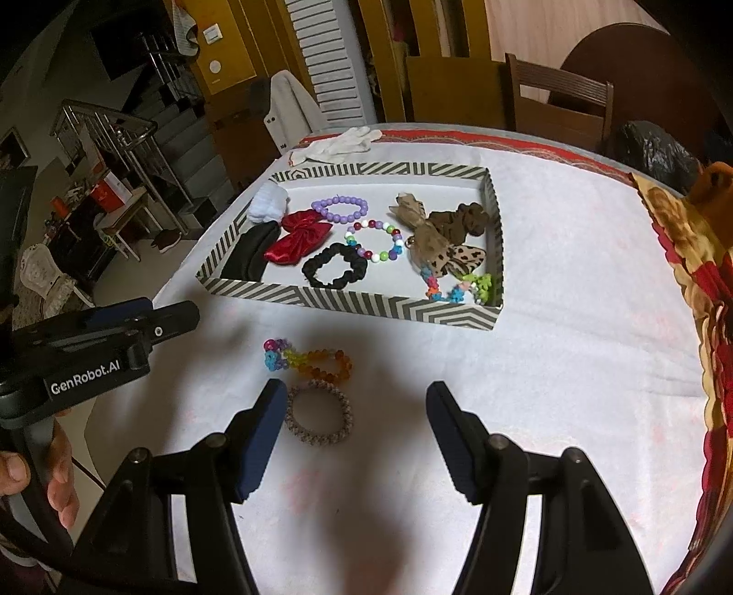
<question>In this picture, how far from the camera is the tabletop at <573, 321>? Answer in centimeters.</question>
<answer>20.9</answer>
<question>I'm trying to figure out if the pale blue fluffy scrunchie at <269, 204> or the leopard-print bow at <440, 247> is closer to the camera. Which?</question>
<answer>leopard-print bow</answer>
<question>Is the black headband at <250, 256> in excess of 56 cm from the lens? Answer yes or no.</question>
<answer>no</answer>
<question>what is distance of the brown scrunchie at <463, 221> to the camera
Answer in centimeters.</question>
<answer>27.3</answer>
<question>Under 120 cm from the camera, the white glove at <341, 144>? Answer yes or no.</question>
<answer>yes</answer>
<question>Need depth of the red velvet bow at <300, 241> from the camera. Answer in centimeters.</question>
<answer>31.1</answer>
